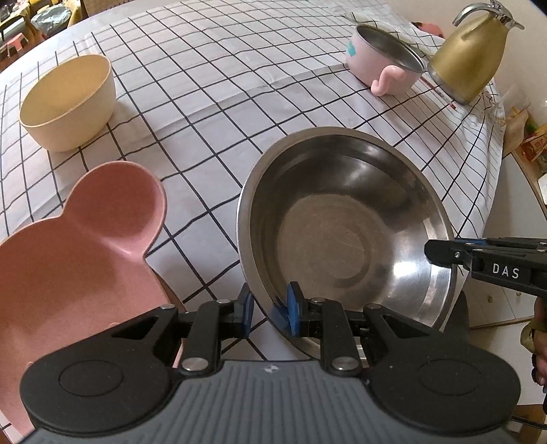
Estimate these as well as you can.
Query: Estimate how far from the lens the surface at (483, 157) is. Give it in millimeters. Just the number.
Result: 340
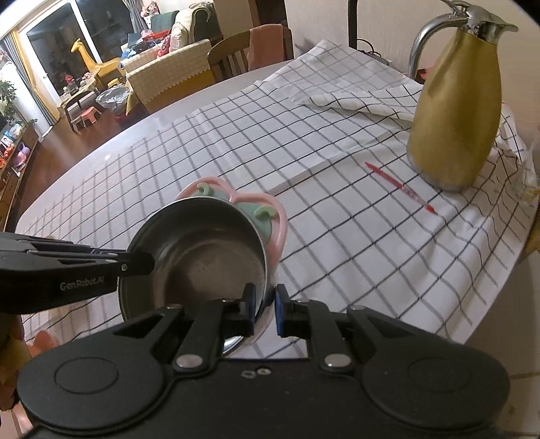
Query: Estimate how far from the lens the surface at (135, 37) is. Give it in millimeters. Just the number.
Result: 2891
